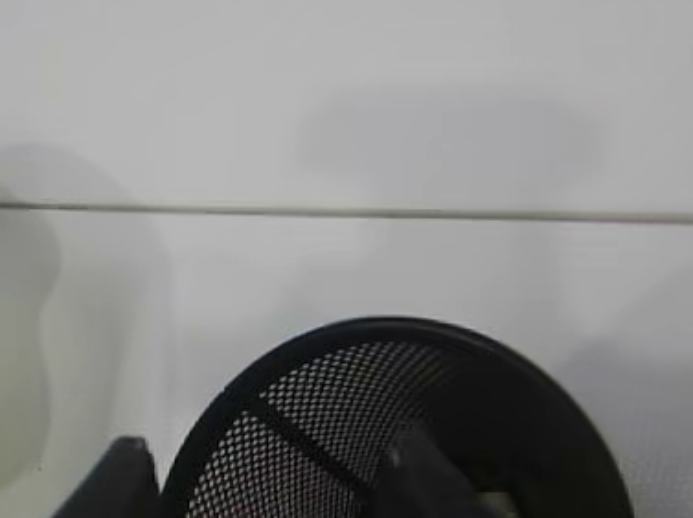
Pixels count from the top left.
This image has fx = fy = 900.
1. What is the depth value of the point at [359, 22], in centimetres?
The camera is 34.1 cm from the point at [359, 22].
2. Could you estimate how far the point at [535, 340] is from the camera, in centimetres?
About 26.5 cm from the camera.
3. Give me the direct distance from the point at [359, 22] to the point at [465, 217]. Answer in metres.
About 0.095 m.
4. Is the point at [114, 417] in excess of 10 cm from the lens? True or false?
true
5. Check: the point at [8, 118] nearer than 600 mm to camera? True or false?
true
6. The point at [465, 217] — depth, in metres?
It's about 0.292 m away.
